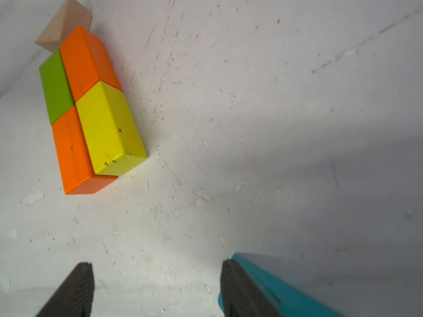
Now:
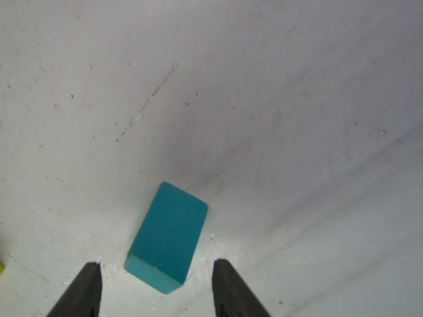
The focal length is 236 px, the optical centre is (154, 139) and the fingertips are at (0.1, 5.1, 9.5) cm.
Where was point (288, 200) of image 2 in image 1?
out of view
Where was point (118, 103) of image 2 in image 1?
[331, 33]
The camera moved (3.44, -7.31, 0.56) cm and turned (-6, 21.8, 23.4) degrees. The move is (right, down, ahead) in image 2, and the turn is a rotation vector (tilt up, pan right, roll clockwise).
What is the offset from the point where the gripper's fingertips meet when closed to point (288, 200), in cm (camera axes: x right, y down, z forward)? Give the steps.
In image 1: out of view, so can't triangulate
Depth by eye: about 12.8 cm
Right of the camera: about 7.3 cm
Down from the camera: about 3.1 cm
Offset = (right, down, depth) - fingertips = (7.3, 3.1, 12.8) - (0.1, 5.1, 9.5) = (7.2, -2.0, 3.3) cm
If I closed now, would that point be between the fingertips? no
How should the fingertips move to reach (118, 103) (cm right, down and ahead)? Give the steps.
In image 1: (331, 33)
Lens distortion: small
Without the rotation = (331, 33) rotated by (6, -21.8, -23.4) degrees = (173, -19)
Shift in y = -19 - 103 = -122 px
Pixels from centre = -19 - 139 = -158 px
Depth = (focal length * move down - pixels from centre * move ahead) / shift = (236 * (-7.31) - (-158) * 0.56) / (-122) = (-1725.16 - (-88.48)) / (-122) = -1636.68 / (-122) = 13.4 cm
Right of the camera: about -2.0 cm
Down from the camera: about -1.9 cm
Offset = (right, down, depth) - fingertips = (-2.0, -1.9, 13.4) - (0.1, 5.1, 9.5) = (-2.1, -7.0, 3.9) cm
If I closed now, would that point be between the fingertips? no
